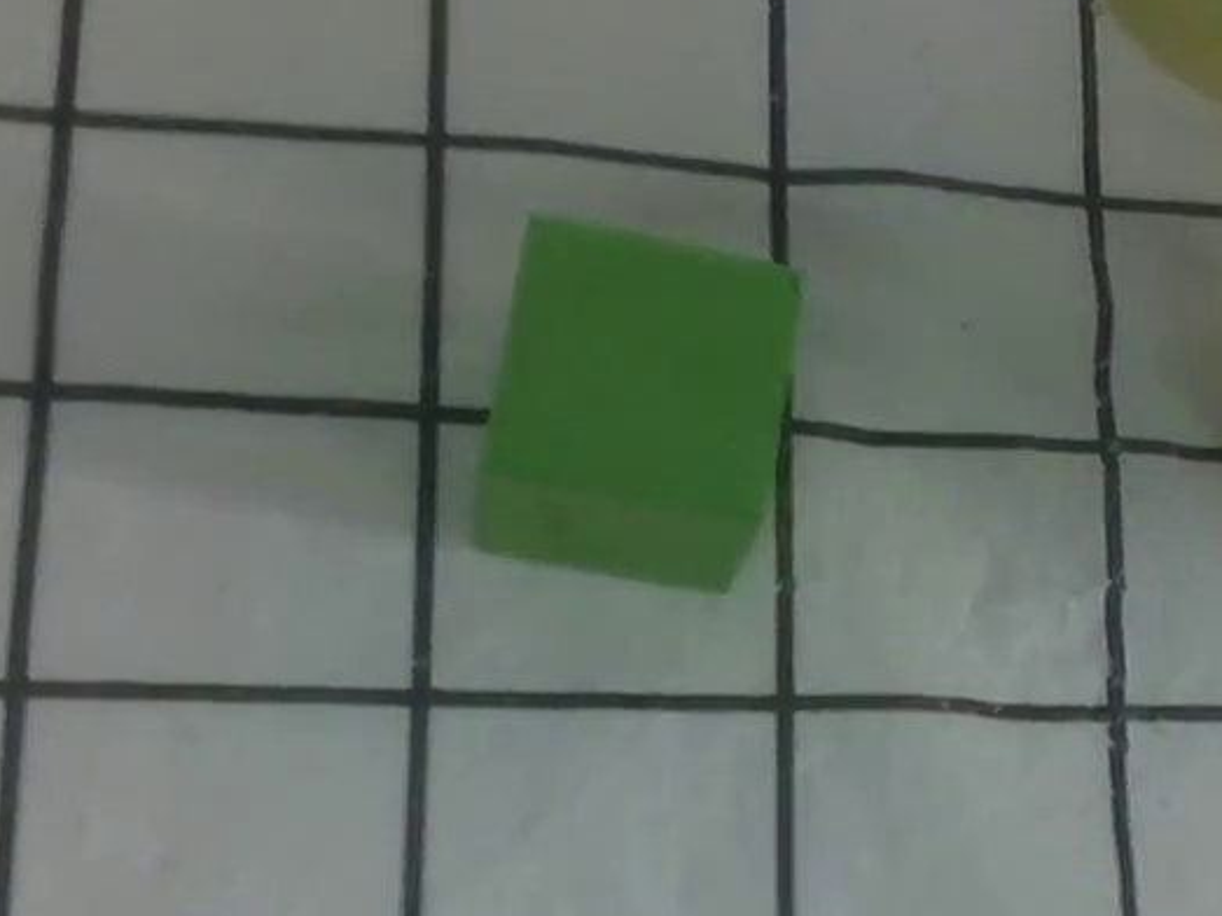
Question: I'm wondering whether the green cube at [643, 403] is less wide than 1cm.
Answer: Nope

